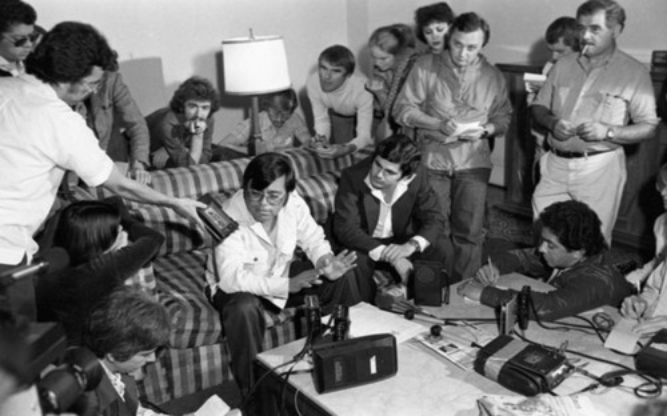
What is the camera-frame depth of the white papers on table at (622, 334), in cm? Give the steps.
Opposite edges: (621, 318), (622, 353)
True size across the line of sight ≈ 10.7 cm
Size in the image = √((622 - 621)² + (353 - 318)²) = 35 px
Focal length ≈ 710 px
Distance from the camera = focal length · true size / size in the image = 710 · 10.7 / 35 = 217.1 cm
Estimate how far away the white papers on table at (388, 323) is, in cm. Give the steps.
Opposite edges: (349, 318), (426, 330)
True size across the line of sight ≈ 25.5 cm
Size in the image = √((426 - 349)² + (330 - 318)²) = 78 px
Distance from the camera = focal length · true size / size in the image = 710 · 25.5 / 78 = 232.1 cm
